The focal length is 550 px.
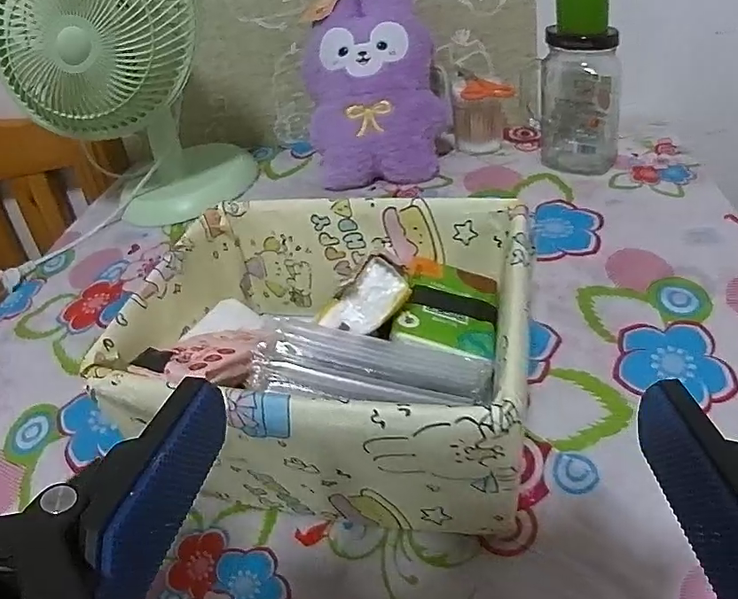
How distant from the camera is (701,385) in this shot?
27.7 centimetres

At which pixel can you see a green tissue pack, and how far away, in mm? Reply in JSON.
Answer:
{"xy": [449, 323], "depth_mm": 266}

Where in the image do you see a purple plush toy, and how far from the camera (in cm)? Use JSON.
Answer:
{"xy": [373, 89], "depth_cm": 49.0}

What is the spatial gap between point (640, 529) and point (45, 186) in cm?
83.2

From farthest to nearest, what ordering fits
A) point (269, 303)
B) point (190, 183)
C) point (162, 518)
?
point (190, 183) > point (269, 303) > point (162, 518)

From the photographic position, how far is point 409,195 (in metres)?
0.51

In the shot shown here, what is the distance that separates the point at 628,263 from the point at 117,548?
0.39 m

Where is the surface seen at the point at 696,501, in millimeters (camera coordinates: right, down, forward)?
(56, 38, 80)

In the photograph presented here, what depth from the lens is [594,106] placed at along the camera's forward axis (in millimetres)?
447

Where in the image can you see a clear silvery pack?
[373, 368]

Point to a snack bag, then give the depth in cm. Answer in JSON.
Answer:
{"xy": [369, 297], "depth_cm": 25.1}

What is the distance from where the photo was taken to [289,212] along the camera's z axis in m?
0.32

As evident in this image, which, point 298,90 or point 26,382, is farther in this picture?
point 298,90

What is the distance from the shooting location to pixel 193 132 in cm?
66.7

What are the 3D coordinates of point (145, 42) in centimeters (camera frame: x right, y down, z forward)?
(-19.5, -20.9, 39.8)

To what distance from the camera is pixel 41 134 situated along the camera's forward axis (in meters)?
0.65

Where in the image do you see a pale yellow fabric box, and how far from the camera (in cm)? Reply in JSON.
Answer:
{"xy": [365, 456], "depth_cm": 20.2}

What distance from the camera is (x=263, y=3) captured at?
1.818 feet

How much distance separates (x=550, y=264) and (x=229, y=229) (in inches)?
9.09

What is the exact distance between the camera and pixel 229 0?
55.5 cm

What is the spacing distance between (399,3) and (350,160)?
0.18 meters

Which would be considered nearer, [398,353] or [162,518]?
[162,518]
